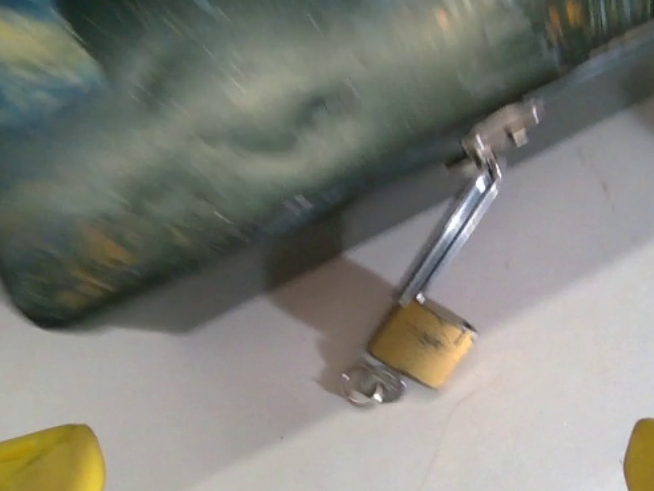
gap fingertips the painted box at <261, 84>	8.3cm
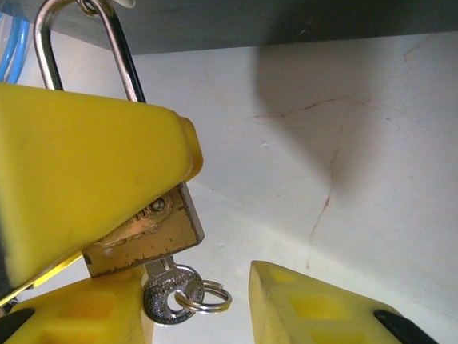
gap fingertips the key at <169, 292>	1.9cm
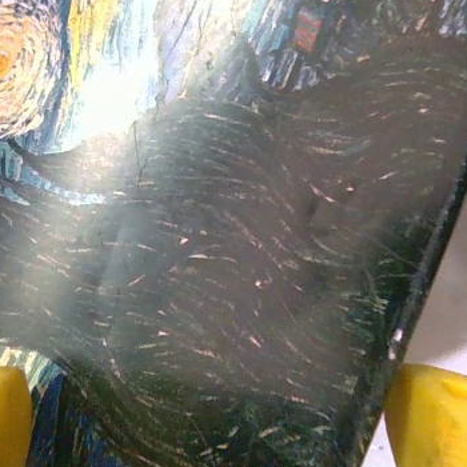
gap fingertips the box lid at <172, 212>	3.3cm
